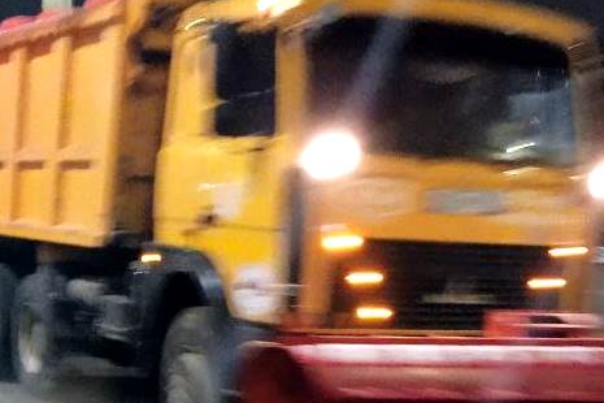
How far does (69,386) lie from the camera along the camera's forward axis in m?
11.4

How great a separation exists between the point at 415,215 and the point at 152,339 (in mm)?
2454

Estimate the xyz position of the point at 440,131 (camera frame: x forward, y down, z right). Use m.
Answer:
(7.84, -0.45, 0.90)

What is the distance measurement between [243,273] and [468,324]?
1.49m

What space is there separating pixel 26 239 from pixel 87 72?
2094 mm

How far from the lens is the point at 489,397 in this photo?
674 centimetres

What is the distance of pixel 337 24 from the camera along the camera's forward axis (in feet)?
24.9

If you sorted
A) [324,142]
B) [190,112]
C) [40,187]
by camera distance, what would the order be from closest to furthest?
[324,142] → [190,112] → [40,187]

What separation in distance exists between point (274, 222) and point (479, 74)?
177cm

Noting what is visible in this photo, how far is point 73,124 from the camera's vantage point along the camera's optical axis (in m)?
9.99

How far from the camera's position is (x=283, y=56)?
763 cm

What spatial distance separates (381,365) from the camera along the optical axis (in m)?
6.69

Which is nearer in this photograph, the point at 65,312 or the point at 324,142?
the point at 324,142

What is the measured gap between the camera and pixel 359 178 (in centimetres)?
742

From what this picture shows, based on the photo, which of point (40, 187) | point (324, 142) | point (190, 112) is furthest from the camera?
point (40, 187)

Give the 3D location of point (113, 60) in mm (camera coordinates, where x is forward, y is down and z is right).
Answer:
(9245, -1080, -1447)

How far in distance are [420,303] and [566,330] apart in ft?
3.02

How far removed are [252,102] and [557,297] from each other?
242cm

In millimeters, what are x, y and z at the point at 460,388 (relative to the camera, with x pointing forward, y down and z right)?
(6704, 1044, 887)

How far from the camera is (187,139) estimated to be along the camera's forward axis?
866 centimetres

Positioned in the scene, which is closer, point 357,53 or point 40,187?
point 357,53

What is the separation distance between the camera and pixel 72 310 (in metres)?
10.6

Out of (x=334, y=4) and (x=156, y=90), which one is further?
(x=156, y=90)
